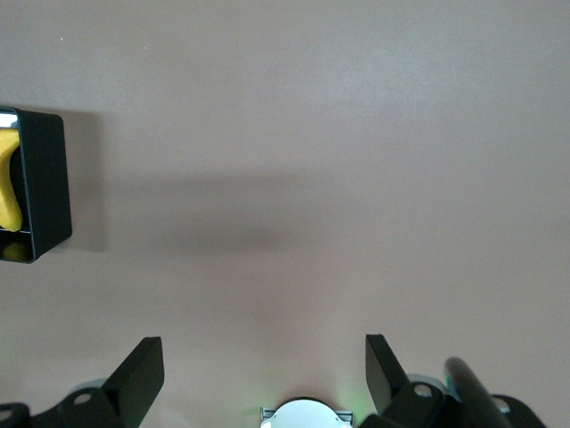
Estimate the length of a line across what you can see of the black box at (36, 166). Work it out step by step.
True size ≈ 23.0 cm
Opposite edges: (36, 112), (36, 259)
Size in pixels = 259 − 112 = 147 px
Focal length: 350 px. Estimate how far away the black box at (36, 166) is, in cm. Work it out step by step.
Depth = focal length × true size / size in pixels = 350 × 23.0 / 147 = 54.8 cm
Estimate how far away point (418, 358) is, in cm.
65.4
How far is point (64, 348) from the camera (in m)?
0.725
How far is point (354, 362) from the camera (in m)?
0.670
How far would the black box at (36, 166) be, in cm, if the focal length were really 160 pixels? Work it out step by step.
Depth = focal length × true size / size in pixels = 160 × 23.0 / 147 = 25.0 cm
